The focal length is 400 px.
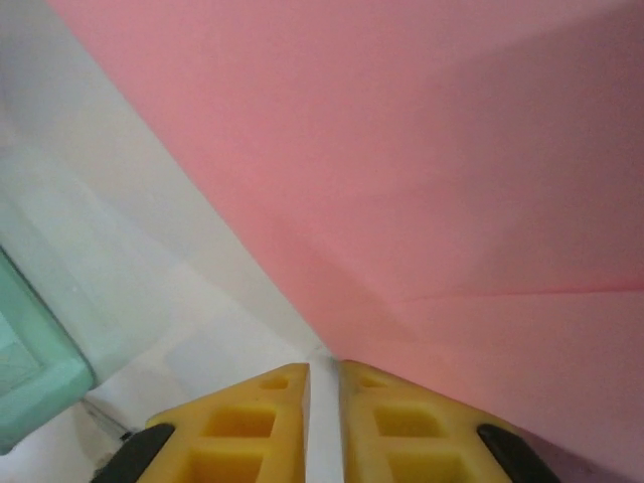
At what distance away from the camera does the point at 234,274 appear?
0.355 ft

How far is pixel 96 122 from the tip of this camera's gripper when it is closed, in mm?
100

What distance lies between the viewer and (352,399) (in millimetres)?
73

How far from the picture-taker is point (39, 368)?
331 mm

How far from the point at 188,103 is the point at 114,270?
4.73 inches

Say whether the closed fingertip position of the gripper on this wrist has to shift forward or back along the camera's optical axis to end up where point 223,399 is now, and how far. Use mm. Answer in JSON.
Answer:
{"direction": "back", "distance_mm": 21}

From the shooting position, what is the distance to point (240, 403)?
2.85 inches

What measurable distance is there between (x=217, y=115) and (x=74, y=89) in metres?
0.068

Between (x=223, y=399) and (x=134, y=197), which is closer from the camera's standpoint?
(x=223, y=399)

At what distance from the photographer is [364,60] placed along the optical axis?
0.052 m

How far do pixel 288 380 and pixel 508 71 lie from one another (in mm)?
67

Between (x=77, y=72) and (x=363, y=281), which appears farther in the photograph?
(x=77, y=72)

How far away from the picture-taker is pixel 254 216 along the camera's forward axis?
0.287 feet

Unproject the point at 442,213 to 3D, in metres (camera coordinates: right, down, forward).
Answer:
(0.017, -0.004, 0.056)

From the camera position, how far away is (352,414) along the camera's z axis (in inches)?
2.73

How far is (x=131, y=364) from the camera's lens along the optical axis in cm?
24.6

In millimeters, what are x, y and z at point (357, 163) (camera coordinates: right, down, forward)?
(6, -12, 61)

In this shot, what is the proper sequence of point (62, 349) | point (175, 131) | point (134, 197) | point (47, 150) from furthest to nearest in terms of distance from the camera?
point (62, 349), point (47, 150), point (134, 197), point (175, 131)

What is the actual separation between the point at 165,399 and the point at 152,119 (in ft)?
0.631

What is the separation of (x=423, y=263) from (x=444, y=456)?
2.9 cm

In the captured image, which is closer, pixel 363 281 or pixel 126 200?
pixel 363 281

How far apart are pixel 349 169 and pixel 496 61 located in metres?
0.026

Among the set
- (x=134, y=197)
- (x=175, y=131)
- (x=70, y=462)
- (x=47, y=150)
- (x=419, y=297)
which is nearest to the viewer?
(x=419, y=297)

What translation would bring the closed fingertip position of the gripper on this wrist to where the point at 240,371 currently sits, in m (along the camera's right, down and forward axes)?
(-0.029, 0.012, 0.043)

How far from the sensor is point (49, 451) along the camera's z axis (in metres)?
0.550

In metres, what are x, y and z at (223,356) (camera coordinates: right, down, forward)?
(-0.034, 0.041, 0.141)

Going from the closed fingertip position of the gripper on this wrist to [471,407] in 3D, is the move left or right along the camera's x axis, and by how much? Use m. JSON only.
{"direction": "right", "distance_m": 0.026}
